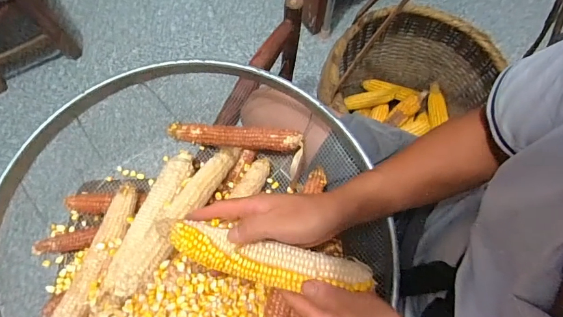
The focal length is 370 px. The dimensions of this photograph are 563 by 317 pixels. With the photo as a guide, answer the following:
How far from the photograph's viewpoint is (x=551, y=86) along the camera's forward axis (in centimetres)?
30.4

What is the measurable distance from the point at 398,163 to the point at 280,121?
0.803ft

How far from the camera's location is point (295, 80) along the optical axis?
1.064 meters

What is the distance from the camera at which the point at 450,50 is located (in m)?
0.877

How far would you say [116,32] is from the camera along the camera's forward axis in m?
1.112

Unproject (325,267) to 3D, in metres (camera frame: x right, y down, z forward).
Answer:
(0.046, 0.115, 0.394)

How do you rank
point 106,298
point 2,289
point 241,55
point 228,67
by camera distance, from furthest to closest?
point 241,55
point 2,289
point 228,67
point 106,298

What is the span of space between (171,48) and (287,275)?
2.920 ft

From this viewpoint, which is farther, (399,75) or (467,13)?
(467,13)

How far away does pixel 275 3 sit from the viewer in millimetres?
1172

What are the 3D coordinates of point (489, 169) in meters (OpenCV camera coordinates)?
(0.230, 0.012, 0.414)

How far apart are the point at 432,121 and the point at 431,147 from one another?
21.97 inches

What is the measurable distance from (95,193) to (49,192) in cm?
52.2

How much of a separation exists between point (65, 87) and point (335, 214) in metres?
0.970

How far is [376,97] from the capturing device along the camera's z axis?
96.1cm

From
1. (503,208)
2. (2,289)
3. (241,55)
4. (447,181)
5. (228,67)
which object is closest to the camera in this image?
(503,208)

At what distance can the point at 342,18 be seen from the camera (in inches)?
45.47

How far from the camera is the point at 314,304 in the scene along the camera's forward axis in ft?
1.248

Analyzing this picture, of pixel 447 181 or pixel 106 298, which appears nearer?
pixel 447 181

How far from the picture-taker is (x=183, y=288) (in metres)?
0.448

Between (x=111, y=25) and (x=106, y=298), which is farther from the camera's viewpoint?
(x=111, y=25)

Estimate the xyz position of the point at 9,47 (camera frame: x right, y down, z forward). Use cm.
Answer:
(-70.0, -28.5, 96.3)

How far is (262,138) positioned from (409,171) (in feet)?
0.707
